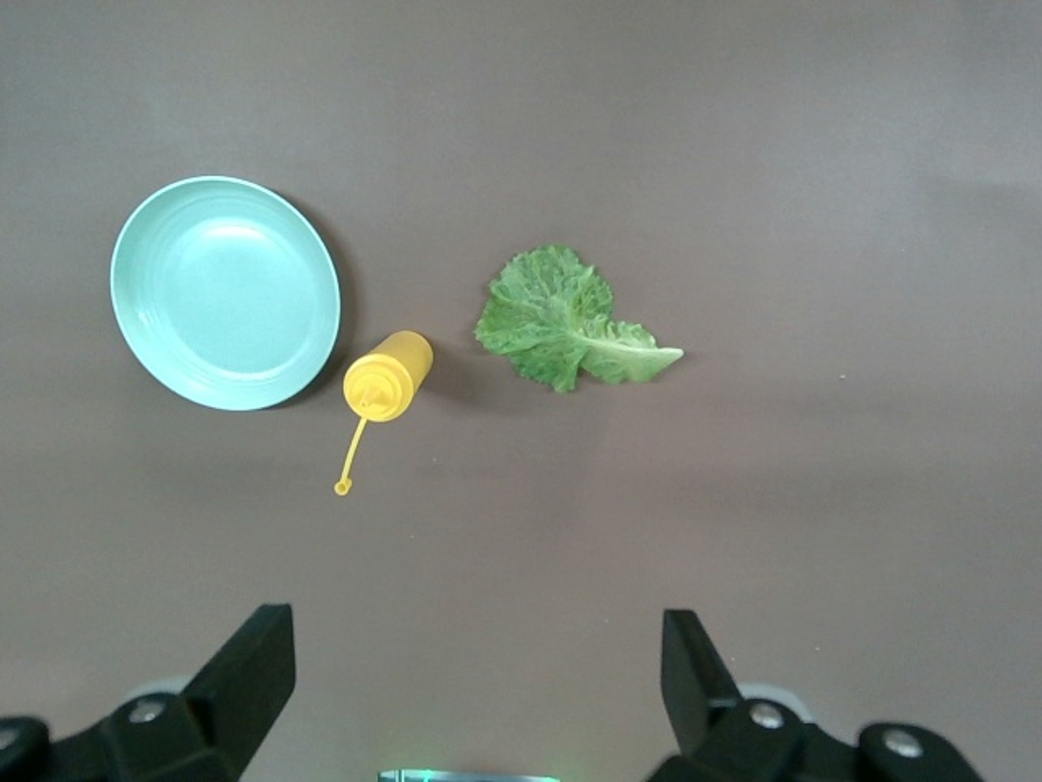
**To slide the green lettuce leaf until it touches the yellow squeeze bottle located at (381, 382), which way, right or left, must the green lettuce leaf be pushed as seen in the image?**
Left

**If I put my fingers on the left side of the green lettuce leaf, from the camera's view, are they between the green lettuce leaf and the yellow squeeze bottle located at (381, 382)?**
Yes

